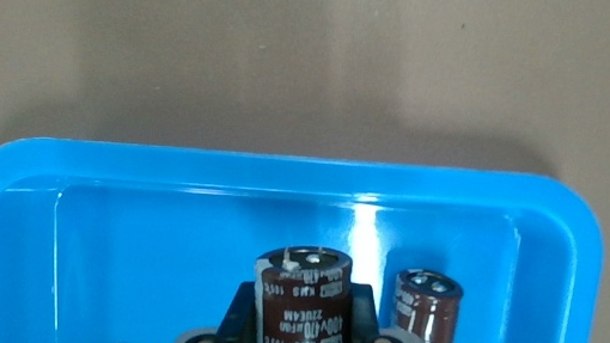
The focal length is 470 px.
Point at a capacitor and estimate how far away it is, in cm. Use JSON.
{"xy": [302, 281], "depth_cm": 12.5}
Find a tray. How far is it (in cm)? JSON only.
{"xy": [92, 245], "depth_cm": 21.1}
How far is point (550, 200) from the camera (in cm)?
18.6
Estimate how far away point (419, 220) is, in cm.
21.8
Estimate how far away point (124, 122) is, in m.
0.206
